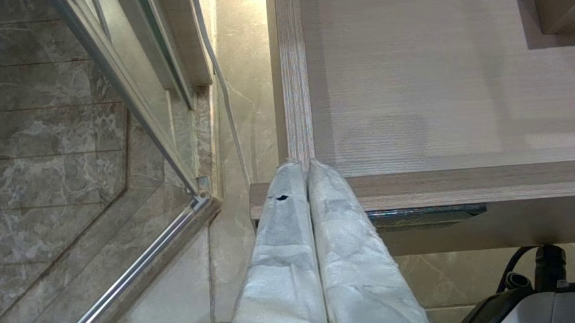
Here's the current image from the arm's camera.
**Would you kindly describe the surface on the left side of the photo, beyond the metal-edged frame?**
It is a surface of grey-brown, marble-look tiles.

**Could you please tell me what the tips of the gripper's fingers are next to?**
The tips of the gripper's fingers are next to the edge of a wood-grain panel.

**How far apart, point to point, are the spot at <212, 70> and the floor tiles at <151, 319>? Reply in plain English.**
Straight-line distance, the spot at <212, 70> to the floor tiles at <151, 319>: 35.3 centimeters.

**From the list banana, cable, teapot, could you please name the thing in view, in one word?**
Cable

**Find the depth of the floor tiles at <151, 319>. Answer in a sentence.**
The camera is separated from the floor tiles at <151, 319> by 53.8 centimeters.

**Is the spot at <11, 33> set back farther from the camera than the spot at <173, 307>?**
Yes.

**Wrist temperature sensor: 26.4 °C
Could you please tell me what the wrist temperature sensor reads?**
The wrist temperature sensor reads 26.4 °C.

